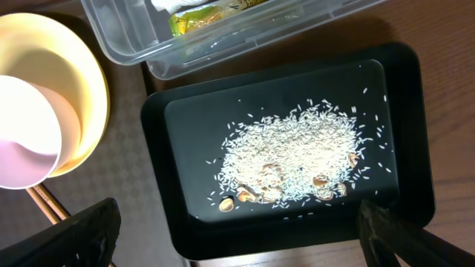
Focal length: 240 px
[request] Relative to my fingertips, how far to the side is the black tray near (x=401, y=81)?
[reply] 165 mm right
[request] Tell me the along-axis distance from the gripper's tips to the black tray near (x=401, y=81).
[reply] About 167 mm
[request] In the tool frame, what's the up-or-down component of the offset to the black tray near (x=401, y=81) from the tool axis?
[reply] 18 mm up
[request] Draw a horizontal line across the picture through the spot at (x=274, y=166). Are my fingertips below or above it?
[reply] Below
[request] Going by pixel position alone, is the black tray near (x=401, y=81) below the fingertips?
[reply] No
